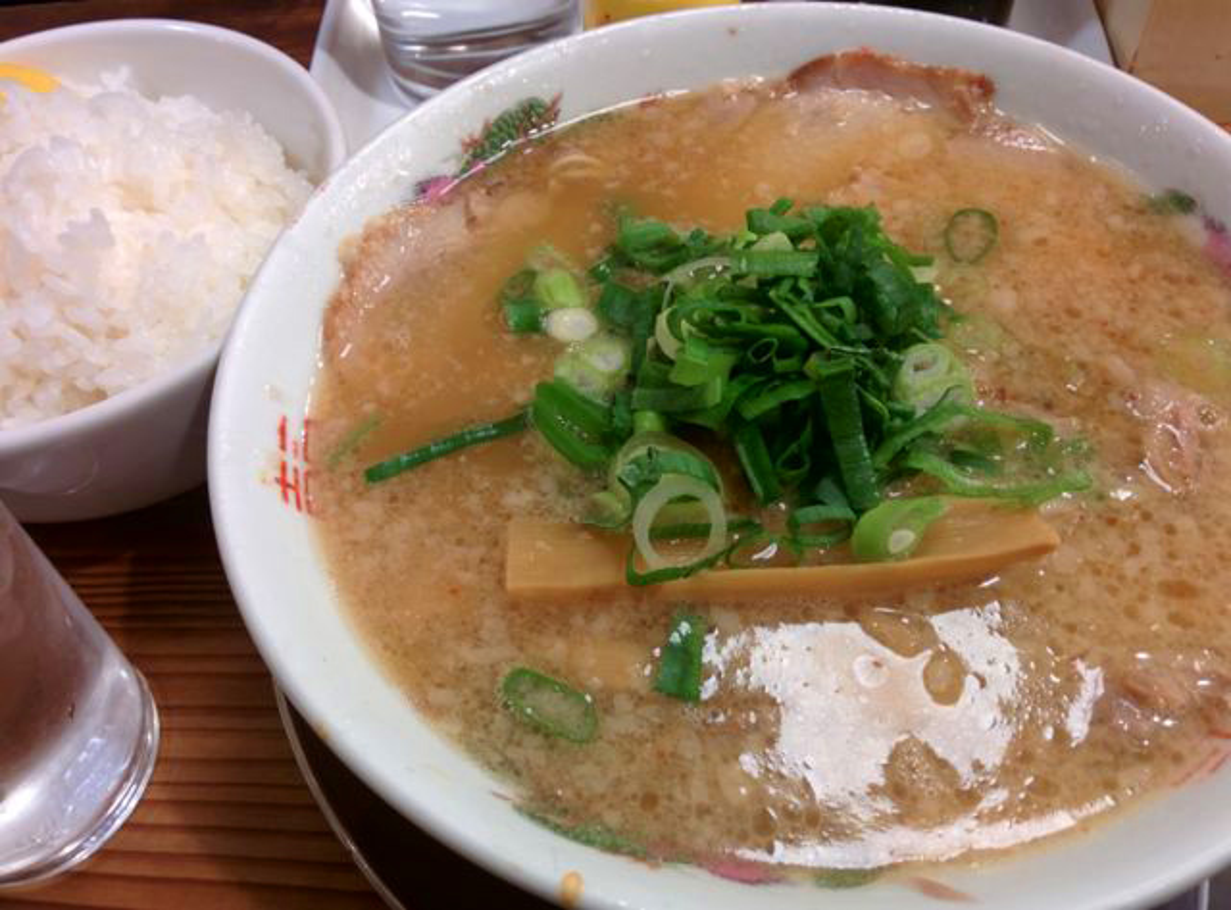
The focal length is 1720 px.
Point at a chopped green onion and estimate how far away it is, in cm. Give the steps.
Position in the image: (997, 489)
Opposite edges: (903, 464), (1089, 487)
Span in pixels = √((1089 − 903)² + (487 − 464)²) = 187 px
True span ≈ 3.2 cm
Distance = focal length × true span / span in pixels = 1720 × 3.2 / 187 = 29.4 cm
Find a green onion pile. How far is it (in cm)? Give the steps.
Position in the image: (764, 385)
Opposite edges: (372, 466), (1076, 449)
Span in pixels = √((1076 − 372)² + (466 − 449)²) = 704 px
True span ≈ 12.4 cm
Distance = focal length × true span / span in pixels = 1720 × 12.4 / 704 = 30.3 cm
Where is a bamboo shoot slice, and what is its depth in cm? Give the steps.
Position in the image: (931, 562)
Opposite edges: (504, 570), (1058, 543)
Span in pixels = √((1058 − 504)² + (570 − 543)²) = 555 px
True span ≈ 9.4 cm
Distance = focal length × true span / span in pixels = 1720 × 9.4 / 555 = 29.1 cm
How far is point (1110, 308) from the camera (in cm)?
33.5
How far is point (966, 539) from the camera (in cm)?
29.1
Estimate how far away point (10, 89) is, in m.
0.395
